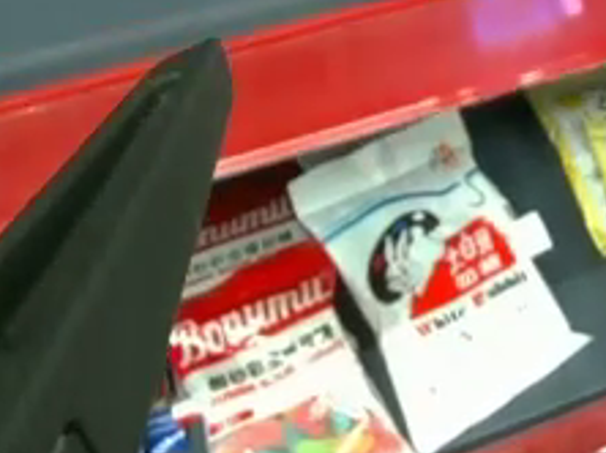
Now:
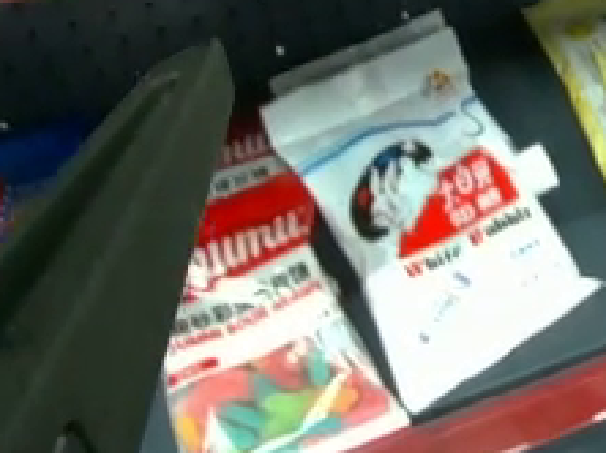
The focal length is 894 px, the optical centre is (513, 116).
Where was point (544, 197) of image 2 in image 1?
[539, 260]
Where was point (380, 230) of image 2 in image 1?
[395, 294]
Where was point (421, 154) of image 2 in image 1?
[430, 222]
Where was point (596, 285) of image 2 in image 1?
[585, 339]
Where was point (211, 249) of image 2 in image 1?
[245, 311]
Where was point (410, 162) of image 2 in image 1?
[420, 230]
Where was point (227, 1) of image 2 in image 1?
hidden
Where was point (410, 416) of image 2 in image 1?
out of view
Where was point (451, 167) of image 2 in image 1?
[456, 235]
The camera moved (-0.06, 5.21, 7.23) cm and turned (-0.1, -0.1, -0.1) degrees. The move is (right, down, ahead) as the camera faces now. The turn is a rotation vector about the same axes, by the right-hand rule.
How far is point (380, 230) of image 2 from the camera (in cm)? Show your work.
Match in image 1: (395, 294)
Lens distortion: small
Without the rotation = (395, 294) rotated by (0.1, 0.1, 0.1) degrees = (396, 292)
Disparity in y = 292 − 230 = 62 px
Pixels from centre = 292 − 116 = 176 px
Depth = (focal length × move down − pixels from centre × move ahead) / disparity = (894 × 5.21 − 176 × 7.23) / 62 = (4657.74 − 1272.48) / 62 = 3385.26 / 62 = 54.6 cm
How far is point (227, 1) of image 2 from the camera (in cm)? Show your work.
Match in image 1: hidden, so can't triangulate
Depth by eye ≈ 61.3 cm
